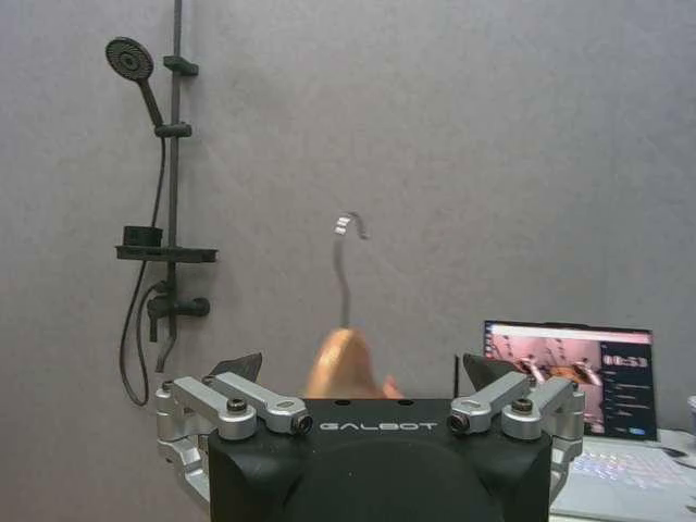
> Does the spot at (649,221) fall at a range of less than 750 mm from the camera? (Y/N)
N
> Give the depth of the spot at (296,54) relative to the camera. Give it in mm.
1235
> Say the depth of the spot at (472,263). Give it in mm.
1148
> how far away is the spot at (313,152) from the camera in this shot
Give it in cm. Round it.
124
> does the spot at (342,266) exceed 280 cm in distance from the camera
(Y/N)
N
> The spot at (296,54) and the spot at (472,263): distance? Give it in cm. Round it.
78
